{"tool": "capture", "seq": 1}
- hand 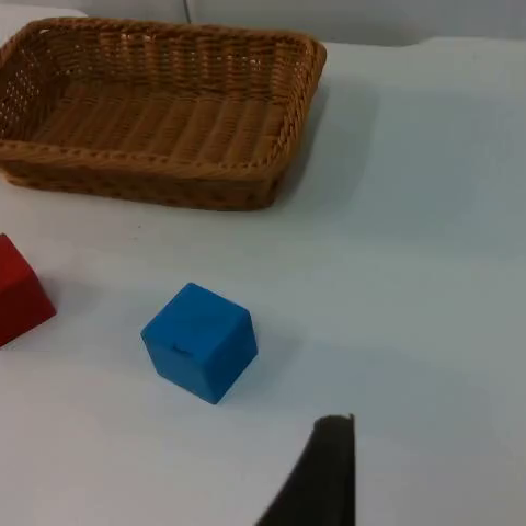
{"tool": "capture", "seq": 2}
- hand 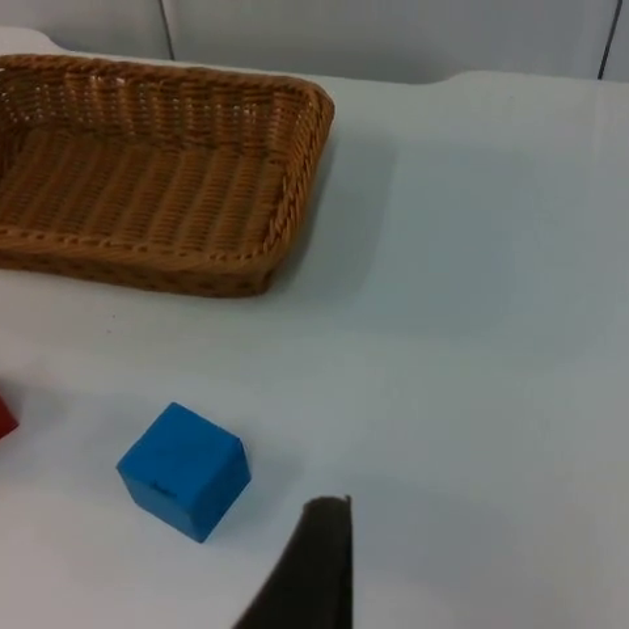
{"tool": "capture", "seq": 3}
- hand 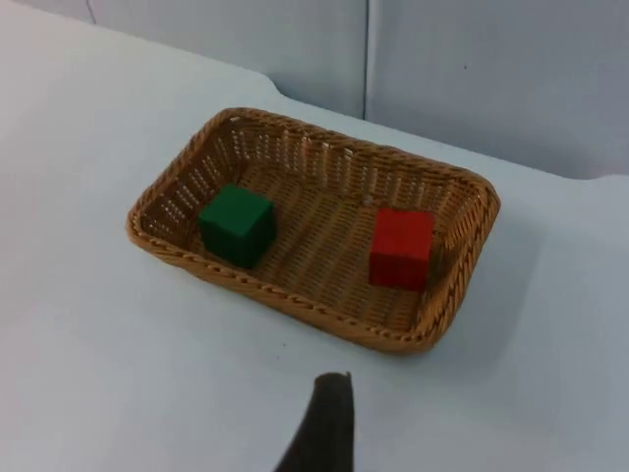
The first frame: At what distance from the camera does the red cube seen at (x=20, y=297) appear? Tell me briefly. That's 46.0 cm.
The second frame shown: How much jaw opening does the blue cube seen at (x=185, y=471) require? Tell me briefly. Something like 6.5 cm.
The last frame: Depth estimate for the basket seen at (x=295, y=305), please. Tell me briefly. The camera is 46.4 cm from the basket seen at (x=295, y=305).
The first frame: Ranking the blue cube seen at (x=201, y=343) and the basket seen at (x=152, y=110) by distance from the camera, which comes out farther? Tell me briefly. the basket
